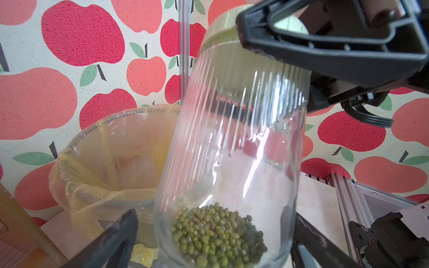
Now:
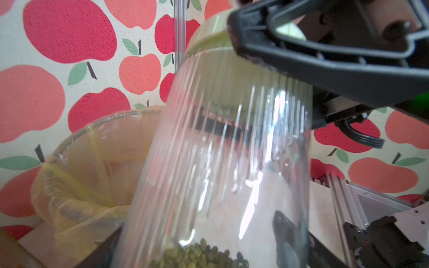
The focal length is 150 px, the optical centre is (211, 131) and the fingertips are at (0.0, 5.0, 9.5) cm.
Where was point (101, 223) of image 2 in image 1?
[112, 205]
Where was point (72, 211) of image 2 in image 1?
[85, 193]
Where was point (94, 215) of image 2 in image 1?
[106, 196]
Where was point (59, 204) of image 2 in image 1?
[74, 188]
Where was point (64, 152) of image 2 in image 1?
[77, 145]
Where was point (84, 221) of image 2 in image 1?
[96, 202]
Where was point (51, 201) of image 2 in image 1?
[67, 185]
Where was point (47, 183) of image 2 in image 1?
[63, 170]
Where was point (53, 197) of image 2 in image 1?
[69, 182]
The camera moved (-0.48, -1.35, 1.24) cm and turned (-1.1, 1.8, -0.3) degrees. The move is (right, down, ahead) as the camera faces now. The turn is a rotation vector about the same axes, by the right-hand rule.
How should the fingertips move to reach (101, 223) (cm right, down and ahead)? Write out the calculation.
Match in image 1: (112, 205)
Lens distortion: small, but non-square pixels can throw off triangulation
Estimated depth ≈ 14.3 cm
Right of the camera ≈ -10.5 cm
Down from the camera ≈ 8.2 cm
Offset = (right, down, depth) - fingertips = (-10.5, 8.2, 14.3) - (0.0, 5.0, 9.5) = (-10.5, 3.2, 4.8) cm
Would the fingertips close on that exact spot? no
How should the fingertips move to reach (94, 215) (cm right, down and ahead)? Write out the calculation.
Match in image 1: (106, 196)
Lens distortion: small, but non-square pixels can throw off triangulation
Estimated depth ≈ 14.6 cm
Right of the camera ≈ -11.4 cm
Down from the camera ≈ 7.7 cm
Offset = (right, down, depth) - fingertips = (-11.4, 7.7, 14.6) - (0.0, 5.0, 9.5) = (-11.4, 2.7, 5.1) cm
Would the fingertips close on that exact spot? no
